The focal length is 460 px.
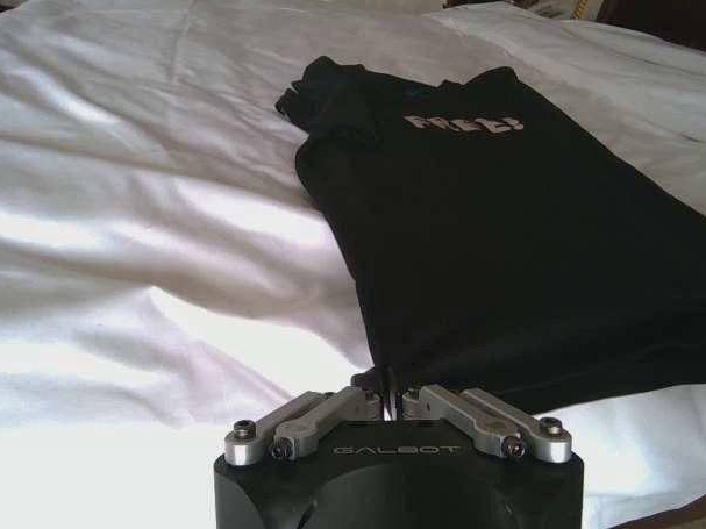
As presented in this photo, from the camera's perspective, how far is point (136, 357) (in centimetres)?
24.4

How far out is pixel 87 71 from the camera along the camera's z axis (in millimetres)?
556

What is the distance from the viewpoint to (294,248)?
0.33 metres

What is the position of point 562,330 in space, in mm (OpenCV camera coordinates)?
(131, 42, 284)

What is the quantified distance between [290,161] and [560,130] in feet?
1.26

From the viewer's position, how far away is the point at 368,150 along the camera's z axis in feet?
1.62

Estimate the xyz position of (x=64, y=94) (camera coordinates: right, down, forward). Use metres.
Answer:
(-0.298, -0.175, 0.477)

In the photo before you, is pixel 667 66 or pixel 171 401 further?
pixel 667 66

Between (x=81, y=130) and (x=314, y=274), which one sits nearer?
(x=314, y=274)

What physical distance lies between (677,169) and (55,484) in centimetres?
76.3

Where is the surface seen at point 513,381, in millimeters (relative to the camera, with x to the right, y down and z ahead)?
(96, 70, 271)

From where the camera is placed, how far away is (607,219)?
451mm

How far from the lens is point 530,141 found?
59.2 centimetres

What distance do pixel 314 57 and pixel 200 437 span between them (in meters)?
0.74

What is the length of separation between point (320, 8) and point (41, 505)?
1.41 m

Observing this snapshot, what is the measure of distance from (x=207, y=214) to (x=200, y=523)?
0.647ft

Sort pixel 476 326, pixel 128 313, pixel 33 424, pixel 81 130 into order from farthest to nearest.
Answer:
pixel 81 130 → pixel 476 326 → pixel 128 313 → pixel 33 424

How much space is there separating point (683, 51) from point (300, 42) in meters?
0.93

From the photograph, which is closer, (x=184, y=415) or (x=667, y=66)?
(x=184, y=415)

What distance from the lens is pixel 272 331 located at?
0.894ft

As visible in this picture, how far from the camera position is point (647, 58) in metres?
1.10

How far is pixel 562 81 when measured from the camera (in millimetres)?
1079

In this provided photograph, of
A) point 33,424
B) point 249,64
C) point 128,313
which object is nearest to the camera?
point 33,424
